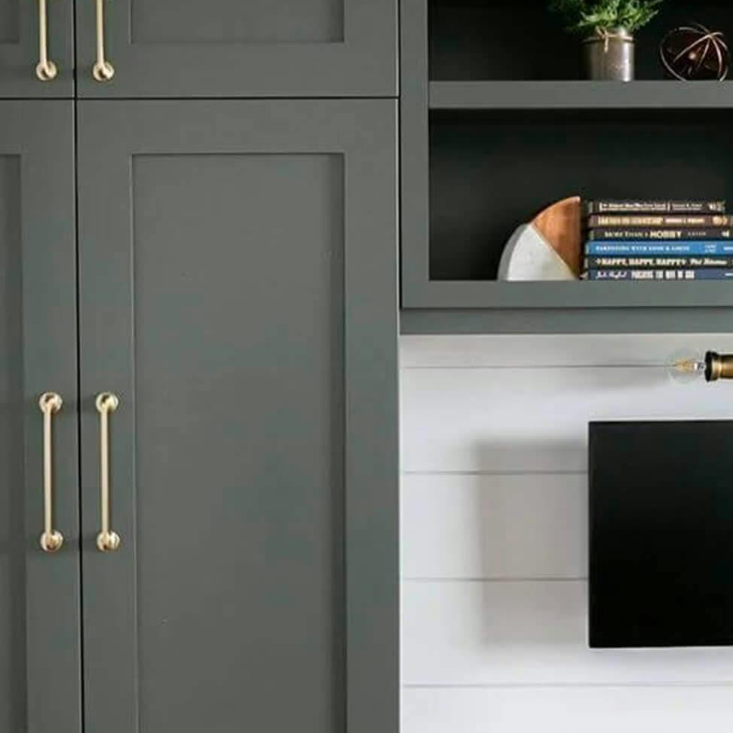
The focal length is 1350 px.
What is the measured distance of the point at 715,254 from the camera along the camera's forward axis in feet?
6.72

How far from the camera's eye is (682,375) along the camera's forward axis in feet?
7.64

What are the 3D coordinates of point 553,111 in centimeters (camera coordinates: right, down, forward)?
(29, -39, 207)

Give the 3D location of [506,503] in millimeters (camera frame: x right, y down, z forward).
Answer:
(241, 236, 2345)

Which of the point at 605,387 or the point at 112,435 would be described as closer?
the point at 112,435

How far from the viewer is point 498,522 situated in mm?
2345

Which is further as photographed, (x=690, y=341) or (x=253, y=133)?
(x=690, y=341)

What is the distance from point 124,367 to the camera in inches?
76.1

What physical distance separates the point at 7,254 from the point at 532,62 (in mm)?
938

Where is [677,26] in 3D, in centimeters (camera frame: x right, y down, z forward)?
(52, -57, 228)

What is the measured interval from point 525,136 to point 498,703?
3.20ft

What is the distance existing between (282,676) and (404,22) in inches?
37.9

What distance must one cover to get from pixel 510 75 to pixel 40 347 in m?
0.92

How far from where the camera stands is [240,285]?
194 cm

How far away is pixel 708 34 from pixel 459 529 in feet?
2.99

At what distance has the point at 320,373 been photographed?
1.95m

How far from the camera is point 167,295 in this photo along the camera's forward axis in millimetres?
1937

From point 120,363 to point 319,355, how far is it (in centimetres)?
29

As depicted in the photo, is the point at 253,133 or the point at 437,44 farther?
the point at 437,44

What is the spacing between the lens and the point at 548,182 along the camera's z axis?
2.28 meters

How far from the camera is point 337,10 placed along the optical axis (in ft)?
6.35
